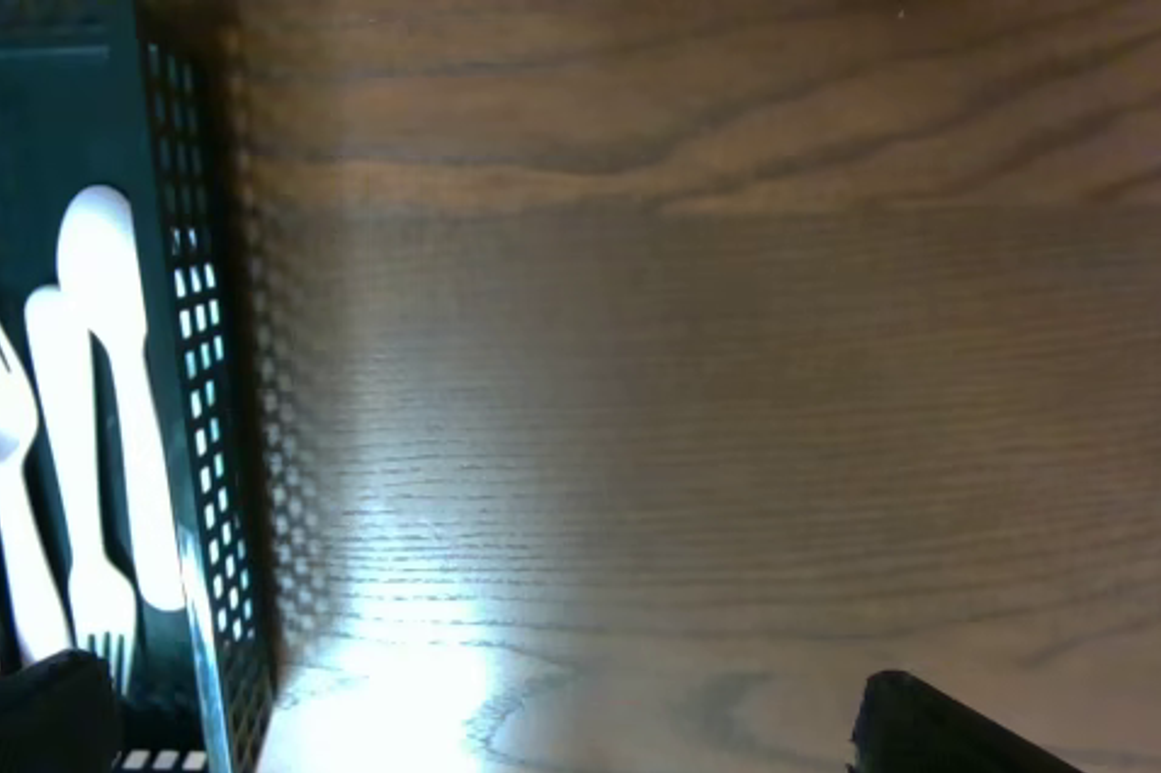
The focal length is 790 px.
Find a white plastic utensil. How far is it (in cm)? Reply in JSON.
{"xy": [100, 266], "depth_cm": 27.3}
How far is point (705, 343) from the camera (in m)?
0.284
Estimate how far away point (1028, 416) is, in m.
0.286
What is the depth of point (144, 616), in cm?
31.1
